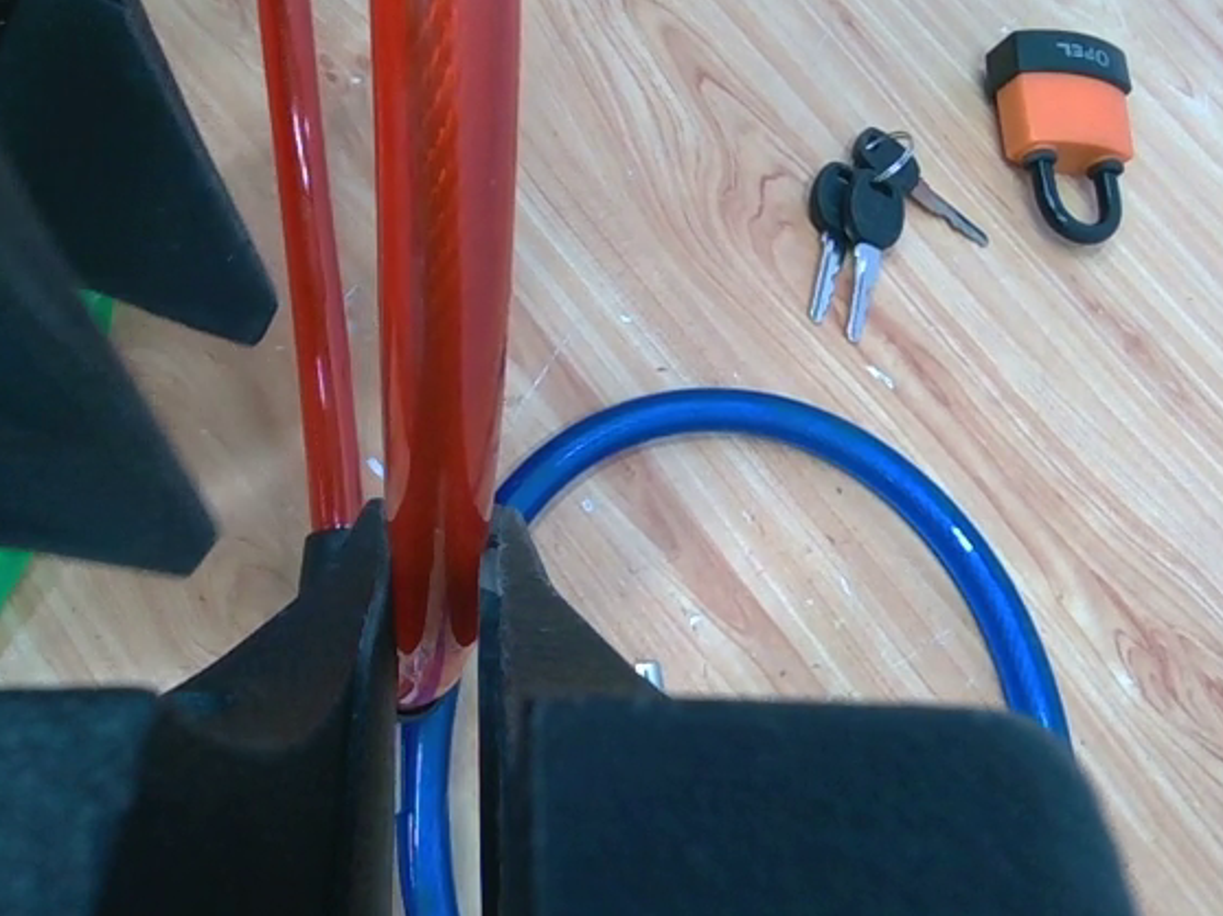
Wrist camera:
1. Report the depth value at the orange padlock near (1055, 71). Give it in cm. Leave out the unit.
31.2
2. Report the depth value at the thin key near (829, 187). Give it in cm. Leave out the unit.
29.2
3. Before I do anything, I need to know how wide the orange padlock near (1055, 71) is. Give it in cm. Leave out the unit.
4.2
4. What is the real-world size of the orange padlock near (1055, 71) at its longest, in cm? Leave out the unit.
7.0
